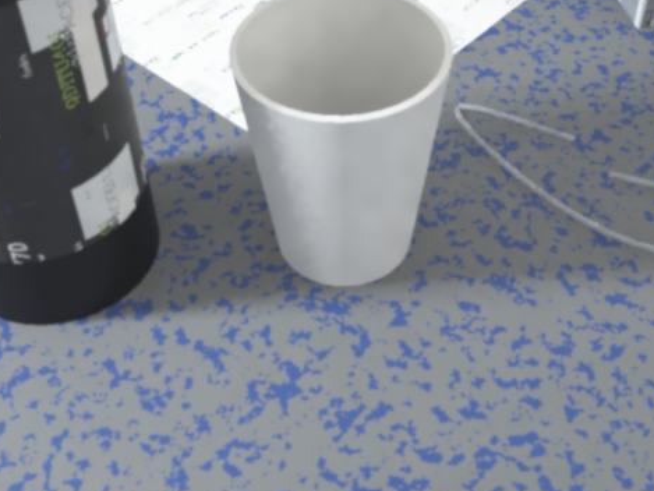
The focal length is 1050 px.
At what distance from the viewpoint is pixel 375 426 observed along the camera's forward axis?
40.2 cm

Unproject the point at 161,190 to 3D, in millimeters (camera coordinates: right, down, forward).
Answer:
(-77, -26, 490)

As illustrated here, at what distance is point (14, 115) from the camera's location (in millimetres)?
356

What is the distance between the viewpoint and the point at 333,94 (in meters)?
0.449

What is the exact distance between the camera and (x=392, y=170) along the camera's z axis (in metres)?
0.392

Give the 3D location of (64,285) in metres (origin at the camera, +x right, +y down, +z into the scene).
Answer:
(-0.105, 0.016, 0.423)

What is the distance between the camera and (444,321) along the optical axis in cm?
43.5

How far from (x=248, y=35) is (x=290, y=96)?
44 mm

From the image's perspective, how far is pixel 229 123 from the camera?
52.0cm

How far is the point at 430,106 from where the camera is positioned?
1.242 feet

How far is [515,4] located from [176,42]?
0.189 metres

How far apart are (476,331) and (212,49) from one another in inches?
8.92

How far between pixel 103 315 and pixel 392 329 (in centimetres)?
12.1

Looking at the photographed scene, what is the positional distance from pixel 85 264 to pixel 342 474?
13.1cm

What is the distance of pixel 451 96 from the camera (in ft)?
1.737

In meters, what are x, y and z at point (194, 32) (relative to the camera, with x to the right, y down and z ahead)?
(-0.072, -0.116, 0.570)

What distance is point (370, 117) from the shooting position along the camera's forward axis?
1.192ft
